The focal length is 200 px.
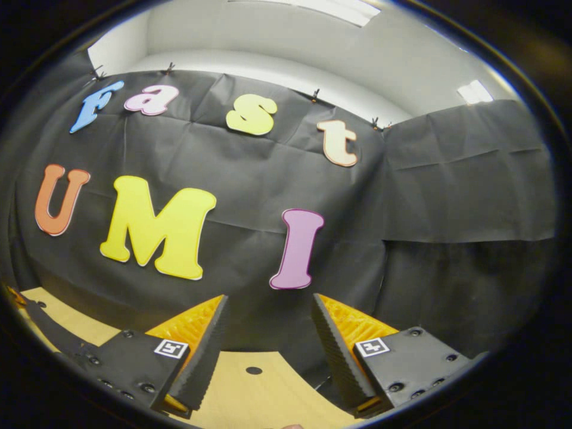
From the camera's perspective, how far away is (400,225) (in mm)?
777

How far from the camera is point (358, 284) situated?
29.92 inches

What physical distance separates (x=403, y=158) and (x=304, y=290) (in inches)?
32.51

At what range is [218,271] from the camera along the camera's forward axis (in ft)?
1.847

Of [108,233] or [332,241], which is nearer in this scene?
[108,233]

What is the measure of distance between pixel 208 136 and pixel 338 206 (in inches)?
22.00

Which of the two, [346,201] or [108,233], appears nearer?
[108,233]

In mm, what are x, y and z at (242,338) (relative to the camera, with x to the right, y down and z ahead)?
(-149, 518, 579)

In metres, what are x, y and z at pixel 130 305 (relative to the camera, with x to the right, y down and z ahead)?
(-0.510, 0.331, 0.426)

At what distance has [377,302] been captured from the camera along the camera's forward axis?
0.770 m

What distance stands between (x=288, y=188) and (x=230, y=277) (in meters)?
0.394

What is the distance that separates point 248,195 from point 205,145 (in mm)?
246

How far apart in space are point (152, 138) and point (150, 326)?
759 millimetres

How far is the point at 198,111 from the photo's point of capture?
22.77 inches

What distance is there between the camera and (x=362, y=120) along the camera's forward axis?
2.945 ft

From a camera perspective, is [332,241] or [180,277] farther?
[332,241]

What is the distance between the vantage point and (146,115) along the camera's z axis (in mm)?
503

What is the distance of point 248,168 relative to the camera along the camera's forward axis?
0.634 m

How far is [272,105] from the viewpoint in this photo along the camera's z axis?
0.698 metres

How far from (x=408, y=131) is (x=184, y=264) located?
1180 mm

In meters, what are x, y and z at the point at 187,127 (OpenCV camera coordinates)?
(-0.329, -0.359, 0.562)
